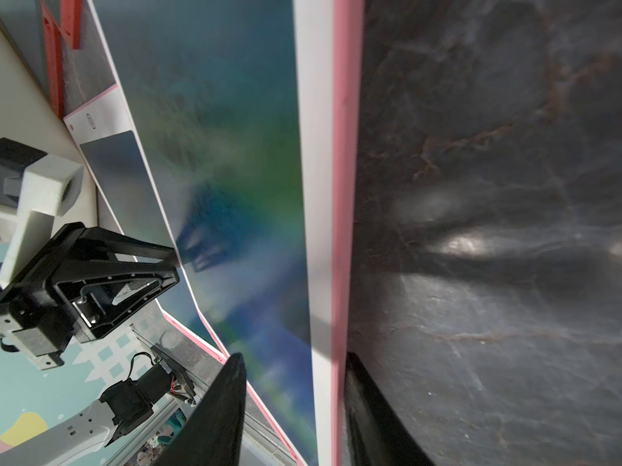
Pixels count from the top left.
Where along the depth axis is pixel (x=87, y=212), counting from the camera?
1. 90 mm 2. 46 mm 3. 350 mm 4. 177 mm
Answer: 3
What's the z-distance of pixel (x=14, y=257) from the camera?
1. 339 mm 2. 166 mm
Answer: 2
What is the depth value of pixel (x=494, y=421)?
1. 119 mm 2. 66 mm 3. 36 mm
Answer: 1
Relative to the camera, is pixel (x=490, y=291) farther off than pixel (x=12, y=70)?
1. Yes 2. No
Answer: 2
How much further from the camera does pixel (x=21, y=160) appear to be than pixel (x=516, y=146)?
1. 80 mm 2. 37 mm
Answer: 1
